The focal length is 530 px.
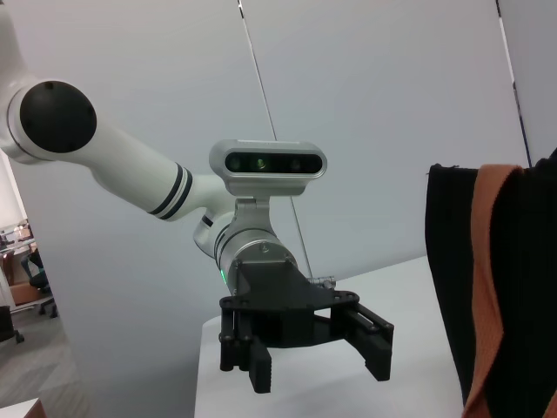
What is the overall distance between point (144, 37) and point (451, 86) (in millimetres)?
477

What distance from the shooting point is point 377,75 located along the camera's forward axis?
827mm

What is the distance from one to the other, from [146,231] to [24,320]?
4.124 m

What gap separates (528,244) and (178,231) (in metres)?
0.612

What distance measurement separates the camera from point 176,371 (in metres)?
0.842

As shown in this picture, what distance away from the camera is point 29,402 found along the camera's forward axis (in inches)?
49.24

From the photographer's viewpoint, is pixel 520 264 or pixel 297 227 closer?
pixel 520 264

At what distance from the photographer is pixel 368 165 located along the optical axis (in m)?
0.842

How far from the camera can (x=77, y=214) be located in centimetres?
80.0

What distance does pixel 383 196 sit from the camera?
2.789 feet

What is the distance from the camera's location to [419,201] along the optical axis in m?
0.857

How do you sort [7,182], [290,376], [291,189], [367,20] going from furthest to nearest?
[7,182] > [367,20] > [290,376] > [291,189]

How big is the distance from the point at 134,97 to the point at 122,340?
37.5 cm

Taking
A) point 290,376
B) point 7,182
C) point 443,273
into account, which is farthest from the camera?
point 7,182

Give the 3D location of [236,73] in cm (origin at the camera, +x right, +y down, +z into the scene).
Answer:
(-7.3, -20.8, 80.5)

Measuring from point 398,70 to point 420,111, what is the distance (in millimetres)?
75

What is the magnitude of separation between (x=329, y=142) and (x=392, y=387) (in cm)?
44.8

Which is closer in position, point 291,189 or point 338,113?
point 291,189

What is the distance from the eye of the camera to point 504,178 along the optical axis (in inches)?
11.48

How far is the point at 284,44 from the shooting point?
0.808 metres

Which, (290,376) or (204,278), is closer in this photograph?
(290,376)

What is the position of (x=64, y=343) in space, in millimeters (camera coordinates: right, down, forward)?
(-1385, 843, 3359)

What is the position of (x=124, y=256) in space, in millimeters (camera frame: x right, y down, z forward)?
(-245, 71, 814)
